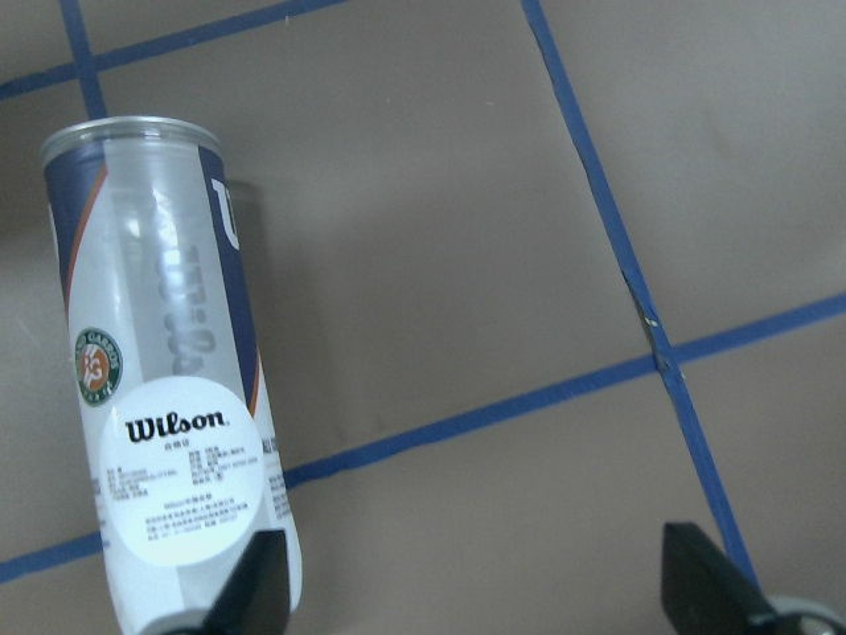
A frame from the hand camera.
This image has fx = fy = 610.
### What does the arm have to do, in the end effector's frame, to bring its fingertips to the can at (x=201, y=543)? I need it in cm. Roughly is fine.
Move the gripper 9 centimeters left, 3 centimeters down and 6 centimeters forward.

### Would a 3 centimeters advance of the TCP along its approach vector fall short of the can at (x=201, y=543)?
Yes

